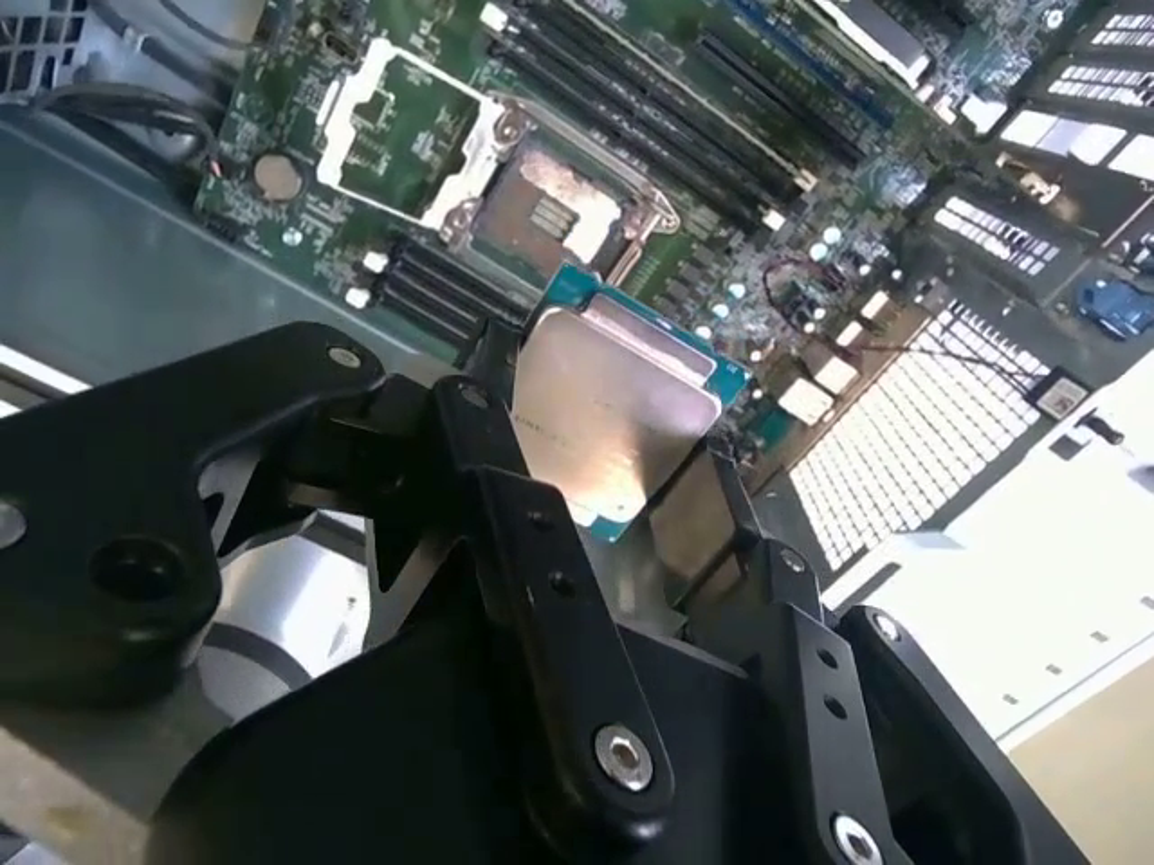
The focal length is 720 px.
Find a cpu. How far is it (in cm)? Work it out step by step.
Position in the image: (606, 417)
Edge pixels: (527, 333), (680, 462)
Size in pixels = sqrt((680 - 527)**2 + (462 - 333)**2) = 200 px
Real size ~ 4.2 cm
Depth = focal length * real size / size in pixels = 720 * 4.2 / 200 = 15.1 cm
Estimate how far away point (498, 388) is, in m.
0.12
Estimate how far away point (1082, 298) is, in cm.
23.4
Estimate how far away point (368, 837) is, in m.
0.06
